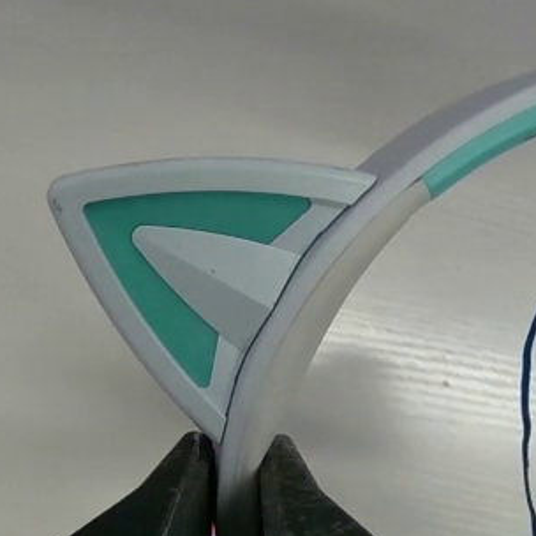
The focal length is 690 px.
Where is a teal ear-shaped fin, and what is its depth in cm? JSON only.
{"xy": [186, 245], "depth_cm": 11.3}
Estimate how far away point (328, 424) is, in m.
0.333
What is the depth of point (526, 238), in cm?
35.9
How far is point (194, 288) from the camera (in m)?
0.115
